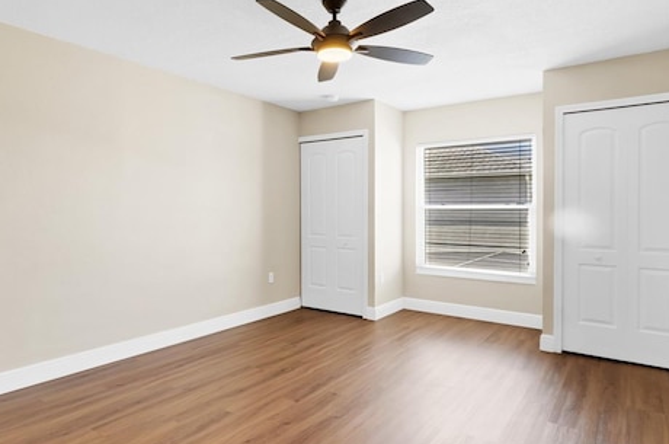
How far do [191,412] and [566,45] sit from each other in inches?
151

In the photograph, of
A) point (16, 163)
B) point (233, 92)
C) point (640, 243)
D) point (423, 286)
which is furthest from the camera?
point (423, 286)

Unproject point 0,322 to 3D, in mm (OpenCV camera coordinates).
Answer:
(-2339, 702, 3008)

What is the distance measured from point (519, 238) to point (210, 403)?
3.88 meters

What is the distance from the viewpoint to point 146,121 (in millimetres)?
4004

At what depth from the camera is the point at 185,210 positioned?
4408 mm

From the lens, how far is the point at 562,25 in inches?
127

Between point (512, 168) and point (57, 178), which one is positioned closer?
point (57, 178)

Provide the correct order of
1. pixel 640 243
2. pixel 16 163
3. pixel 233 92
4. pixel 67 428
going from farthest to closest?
pixel 233 92, pixel 640 243, pixel 16 163, pixel 67 428

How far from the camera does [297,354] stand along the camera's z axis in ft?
13.3

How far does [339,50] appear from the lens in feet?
8.75

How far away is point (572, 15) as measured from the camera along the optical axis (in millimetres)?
3060

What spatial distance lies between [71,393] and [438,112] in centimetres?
479

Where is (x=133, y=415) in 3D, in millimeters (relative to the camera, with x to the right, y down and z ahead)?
(-1283, 1226, 2802)

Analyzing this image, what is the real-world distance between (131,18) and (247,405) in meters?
2.73

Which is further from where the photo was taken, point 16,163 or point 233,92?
point 233,92

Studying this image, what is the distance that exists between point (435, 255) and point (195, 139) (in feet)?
10.7

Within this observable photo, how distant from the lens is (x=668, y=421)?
9.57ft

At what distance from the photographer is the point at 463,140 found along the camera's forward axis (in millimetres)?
5472

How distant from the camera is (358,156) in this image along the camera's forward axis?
5.39m

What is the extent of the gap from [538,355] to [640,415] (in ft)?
3.74

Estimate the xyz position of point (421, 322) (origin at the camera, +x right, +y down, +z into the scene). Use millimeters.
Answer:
(967, 1135, 5230)
